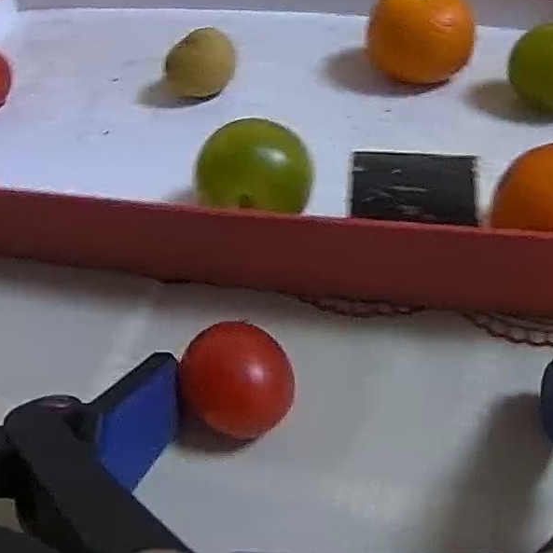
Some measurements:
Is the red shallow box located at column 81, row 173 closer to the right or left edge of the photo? left
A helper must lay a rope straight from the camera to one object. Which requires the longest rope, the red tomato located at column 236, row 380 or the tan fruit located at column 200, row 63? the tan fruit
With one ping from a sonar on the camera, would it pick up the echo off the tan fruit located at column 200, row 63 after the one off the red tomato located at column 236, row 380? yes
